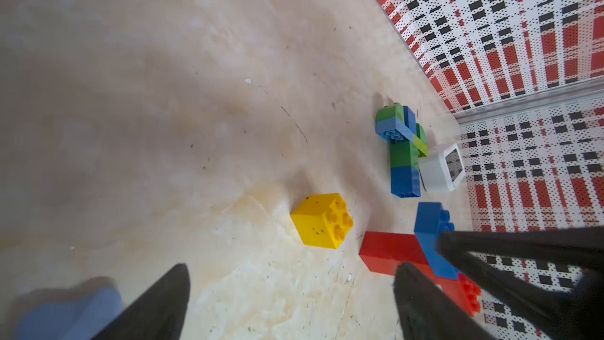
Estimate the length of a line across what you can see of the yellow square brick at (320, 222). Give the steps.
Physical span ≈ 4.8 cm
Edges: (299, 233), (347, 210)
Apparent span = sqrt((347 - 299)^2 + (233 - 210)^2) = 53 px
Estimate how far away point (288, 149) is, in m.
0.232
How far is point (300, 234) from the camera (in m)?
0.220
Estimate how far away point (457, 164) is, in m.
0.491
